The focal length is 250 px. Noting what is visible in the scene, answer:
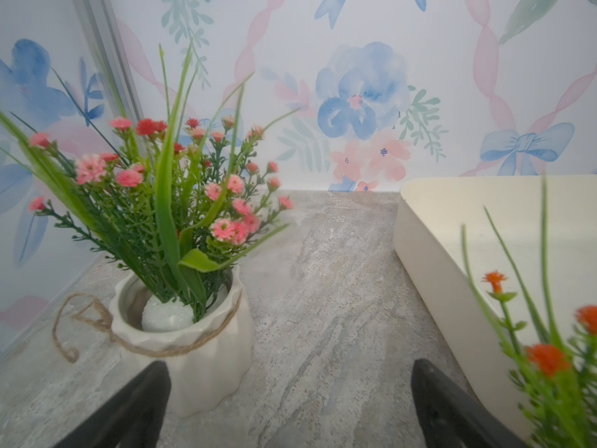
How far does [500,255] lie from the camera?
314 mm

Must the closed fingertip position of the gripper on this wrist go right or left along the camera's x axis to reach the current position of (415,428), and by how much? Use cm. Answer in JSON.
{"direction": "right", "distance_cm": 8.1}

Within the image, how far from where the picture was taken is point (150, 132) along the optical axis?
0.113m

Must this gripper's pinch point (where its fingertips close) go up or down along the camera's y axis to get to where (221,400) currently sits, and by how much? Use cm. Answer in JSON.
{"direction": "down", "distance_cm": 6.9}

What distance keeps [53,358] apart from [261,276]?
191mm

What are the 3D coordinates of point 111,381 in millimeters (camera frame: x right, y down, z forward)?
(-147, 116, 189)

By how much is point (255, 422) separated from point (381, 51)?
1.523ft

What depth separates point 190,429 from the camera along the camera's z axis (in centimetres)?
16.6

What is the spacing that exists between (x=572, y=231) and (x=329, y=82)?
15.62 inches

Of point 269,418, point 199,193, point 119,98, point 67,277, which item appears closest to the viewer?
point 199,193

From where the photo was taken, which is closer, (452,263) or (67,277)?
(452,263)

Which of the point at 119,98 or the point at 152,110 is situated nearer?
the point at 119,98

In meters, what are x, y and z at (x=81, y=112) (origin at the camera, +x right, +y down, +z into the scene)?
(-0.317, -0.153, 0.357)

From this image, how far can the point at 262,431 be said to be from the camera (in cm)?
16.6

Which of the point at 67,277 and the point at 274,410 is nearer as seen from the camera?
the point at 274,410

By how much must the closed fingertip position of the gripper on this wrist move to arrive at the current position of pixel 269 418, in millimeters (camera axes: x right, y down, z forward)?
(-18, 75, 78)

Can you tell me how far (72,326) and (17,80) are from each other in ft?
0.896

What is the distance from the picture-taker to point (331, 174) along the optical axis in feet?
1.593

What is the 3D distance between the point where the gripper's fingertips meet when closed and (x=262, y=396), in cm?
11.5

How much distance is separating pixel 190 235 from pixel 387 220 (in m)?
0.312

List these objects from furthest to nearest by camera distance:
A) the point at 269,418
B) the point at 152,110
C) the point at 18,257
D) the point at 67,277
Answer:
the point at 152,110 > the point at 67,277 > the point at 18,257 > the point at 269,418

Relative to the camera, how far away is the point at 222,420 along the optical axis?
171 millimetres

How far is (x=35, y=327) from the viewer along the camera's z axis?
0.228 metres

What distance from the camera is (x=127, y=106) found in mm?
416

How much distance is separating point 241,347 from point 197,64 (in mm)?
415

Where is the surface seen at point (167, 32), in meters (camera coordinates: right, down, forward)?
(-0.204, -0.278, 0.386)

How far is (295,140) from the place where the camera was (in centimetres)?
45.8
